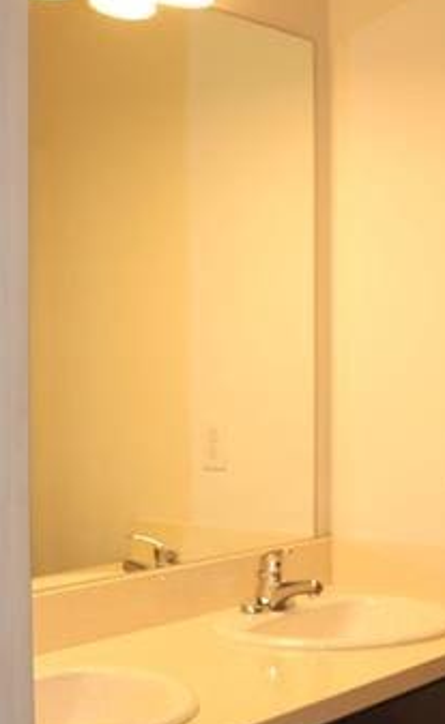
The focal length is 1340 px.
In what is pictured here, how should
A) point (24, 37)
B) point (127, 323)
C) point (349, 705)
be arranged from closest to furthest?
1. point (24, 37)
2. point (349, 705)
3. point (127, 323)

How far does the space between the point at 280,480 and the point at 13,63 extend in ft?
5.59

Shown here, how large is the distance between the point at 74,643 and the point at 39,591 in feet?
0.39

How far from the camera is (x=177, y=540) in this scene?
99.1 inches

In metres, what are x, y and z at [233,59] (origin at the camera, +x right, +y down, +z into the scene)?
(0.02, -0.60, 2.73)

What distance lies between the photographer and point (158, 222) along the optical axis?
2580 mm

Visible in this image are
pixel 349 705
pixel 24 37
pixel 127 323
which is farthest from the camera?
pixel 127 323

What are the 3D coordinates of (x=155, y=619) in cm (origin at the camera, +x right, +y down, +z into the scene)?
(-12, 46, 239)

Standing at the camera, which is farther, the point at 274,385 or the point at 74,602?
the point at 274,385

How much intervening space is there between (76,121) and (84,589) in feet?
2.62

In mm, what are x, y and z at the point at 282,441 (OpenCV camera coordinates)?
(126, 167, 2799)

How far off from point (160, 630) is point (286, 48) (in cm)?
125

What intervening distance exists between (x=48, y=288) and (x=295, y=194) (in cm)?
76

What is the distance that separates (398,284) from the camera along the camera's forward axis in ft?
9.22

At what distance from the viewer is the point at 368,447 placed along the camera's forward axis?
2843mm

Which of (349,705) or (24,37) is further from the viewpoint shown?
(349,705)

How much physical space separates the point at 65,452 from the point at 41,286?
0.28 metres

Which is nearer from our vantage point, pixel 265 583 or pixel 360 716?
pixel 360 716

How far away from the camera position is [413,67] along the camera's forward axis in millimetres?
2810

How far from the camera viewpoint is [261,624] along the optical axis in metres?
2.43

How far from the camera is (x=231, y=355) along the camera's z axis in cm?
272

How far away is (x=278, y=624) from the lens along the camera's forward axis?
8.10 feet

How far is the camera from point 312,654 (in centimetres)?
220
